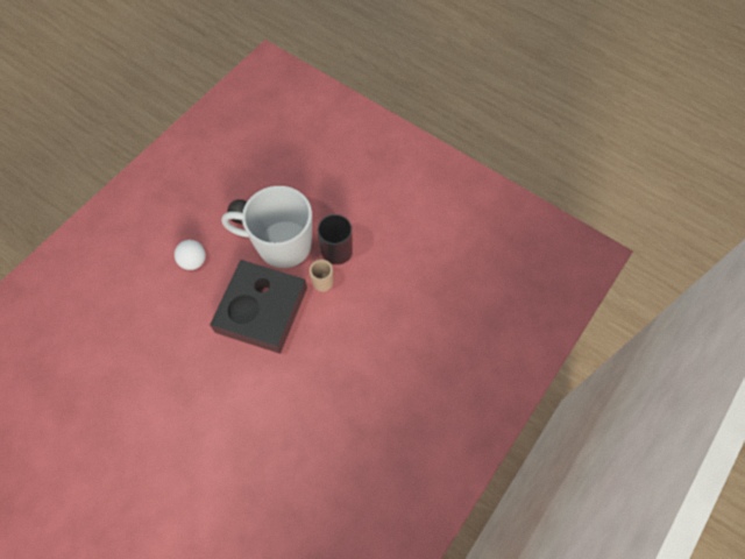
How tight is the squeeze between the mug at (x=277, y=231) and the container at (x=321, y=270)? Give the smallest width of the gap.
Roughly 2.7 cm

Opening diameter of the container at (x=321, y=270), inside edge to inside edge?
Roughly 2.9 cm

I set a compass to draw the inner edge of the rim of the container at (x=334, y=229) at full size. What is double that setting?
Roughly 4.8 cm

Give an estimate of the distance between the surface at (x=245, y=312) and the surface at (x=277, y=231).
Roughly 15.1 cm

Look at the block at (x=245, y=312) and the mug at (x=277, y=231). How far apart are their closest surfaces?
Roughly 1.4 cm

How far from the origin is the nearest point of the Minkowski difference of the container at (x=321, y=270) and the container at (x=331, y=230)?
Roughly 1.6 cm

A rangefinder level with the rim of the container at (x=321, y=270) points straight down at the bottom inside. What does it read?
Roughly 3.8 cm

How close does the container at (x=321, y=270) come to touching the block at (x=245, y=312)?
Roughly 0.9 cm

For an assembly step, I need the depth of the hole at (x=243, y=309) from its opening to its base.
Roughly 1.4 cm

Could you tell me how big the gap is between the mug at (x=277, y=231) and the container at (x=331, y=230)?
Roughly 0.9 cm

